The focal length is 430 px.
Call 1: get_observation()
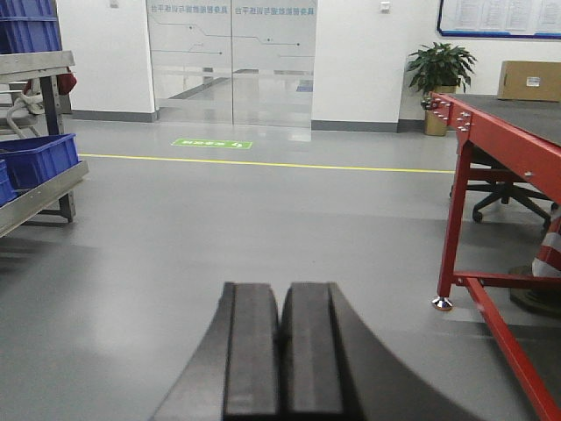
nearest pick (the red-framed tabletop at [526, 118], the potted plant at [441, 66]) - The red-framed tabletop
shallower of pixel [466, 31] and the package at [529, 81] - The package at [529, 81]
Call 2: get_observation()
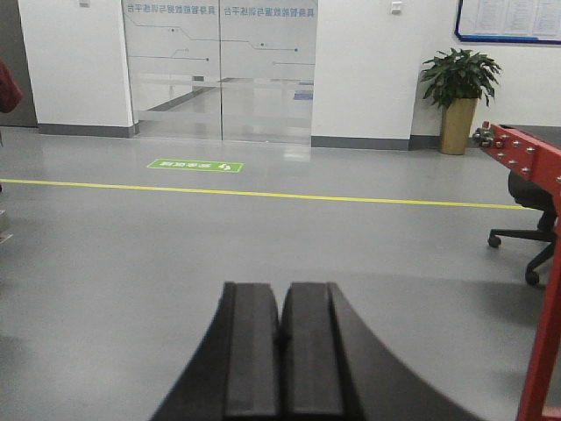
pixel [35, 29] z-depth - 409 cm
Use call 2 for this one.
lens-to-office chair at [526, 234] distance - 213 cm
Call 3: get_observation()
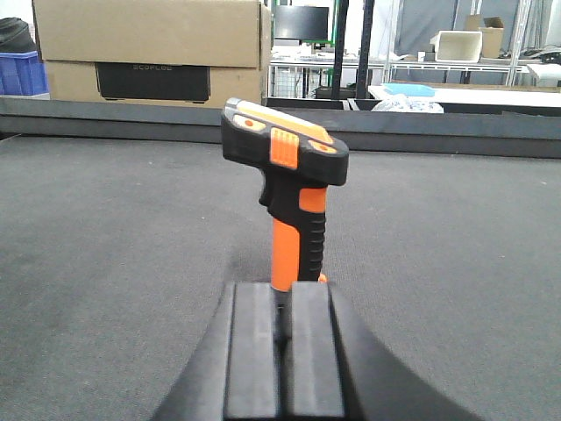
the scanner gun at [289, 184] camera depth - 33 cm
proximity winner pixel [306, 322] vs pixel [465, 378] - Pixel [306, 322]
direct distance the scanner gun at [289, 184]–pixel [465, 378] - 20 cm
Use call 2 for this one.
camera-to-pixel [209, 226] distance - 239 cm
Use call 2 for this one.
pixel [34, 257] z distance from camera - 202 cm
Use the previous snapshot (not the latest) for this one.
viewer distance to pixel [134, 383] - 131 cm
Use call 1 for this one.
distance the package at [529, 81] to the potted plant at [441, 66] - 281 cm
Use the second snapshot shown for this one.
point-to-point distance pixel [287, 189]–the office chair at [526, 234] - 148 cm
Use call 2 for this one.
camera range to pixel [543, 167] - 106 cm
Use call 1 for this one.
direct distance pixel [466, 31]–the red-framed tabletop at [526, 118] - 374 cm
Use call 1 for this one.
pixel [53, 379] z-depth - 131 cm
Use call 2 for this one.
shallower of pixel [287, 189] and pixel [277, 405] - Pixel [277, 405]
